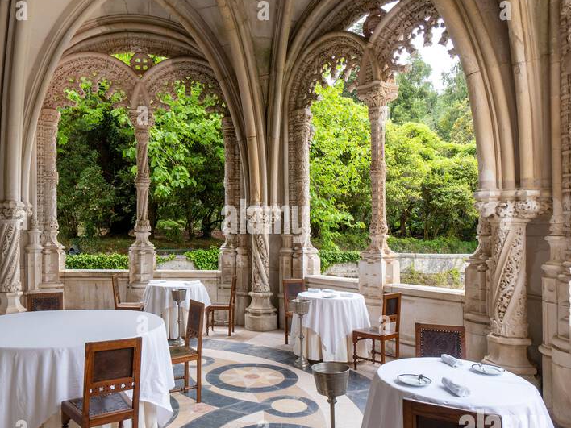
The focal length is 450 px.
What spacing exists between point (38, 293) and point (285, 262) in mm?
4116

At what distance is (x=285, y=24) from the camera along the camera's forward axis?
24.9 feet

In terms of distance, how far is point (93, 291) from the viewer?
8.96 m

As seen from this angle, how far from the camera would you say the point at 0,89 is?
24.3 feet

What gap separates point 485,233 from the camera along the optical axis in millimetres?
5025

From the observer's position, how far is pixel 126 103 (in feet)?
29.8

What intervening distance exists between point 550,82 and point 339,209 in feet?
37.2

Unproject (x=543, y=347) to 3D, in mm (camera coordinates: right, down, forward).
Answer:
(2279, 1209, 4030)

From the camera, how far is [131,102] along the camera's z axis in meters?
8.97

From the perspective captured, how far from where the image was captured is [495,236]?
4.46 m

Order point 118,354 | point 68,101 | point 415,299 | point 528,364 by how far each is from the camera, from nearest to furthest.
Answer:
point 118,354 → point 528,364 → point 415,299 → point 68,101

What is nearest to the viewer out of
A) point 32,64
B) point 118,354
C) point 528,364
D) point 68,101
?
point 118,354

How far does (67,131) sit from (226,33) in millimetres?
10582

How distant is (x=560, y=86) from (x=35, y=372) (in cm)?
472

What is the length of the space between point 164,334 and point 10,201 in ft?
17.4

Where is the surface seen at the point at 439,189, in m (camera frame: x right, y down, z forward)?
(5.28, -0.75, 16.14)

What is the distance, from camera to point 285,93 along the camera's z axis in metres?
8.01

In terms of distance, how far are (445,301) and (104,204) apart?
13.4 m

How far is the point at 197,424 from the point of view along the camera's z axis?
12.0ft

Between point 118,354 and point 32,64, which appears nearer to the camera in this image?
point 118,354

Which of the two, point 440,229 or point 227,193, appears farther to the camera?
point 440,229

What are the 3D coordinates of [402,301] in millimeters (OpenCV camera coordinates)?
(1634, 1275, 6397)

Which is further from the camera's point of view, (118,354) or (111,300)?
(111,300)
